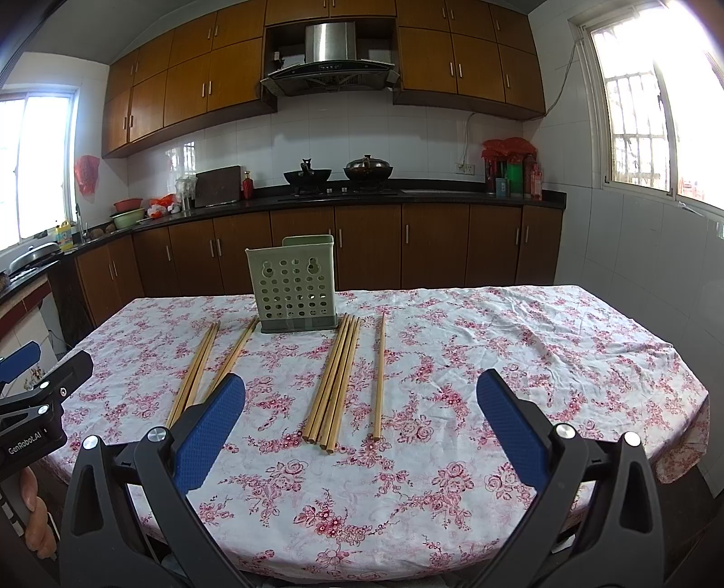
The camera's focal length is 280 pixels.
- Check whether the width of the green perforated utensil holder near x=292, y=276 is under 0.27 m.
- yes
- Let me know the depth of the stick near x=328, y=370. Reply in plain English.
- 0.350 m, roughly.
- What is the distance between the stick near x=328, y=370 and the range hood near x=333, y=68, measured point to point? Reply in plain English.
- approx 1.785 m
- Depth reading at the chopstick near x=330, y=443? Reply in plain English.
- It's roughly 0.243 m from the lens.
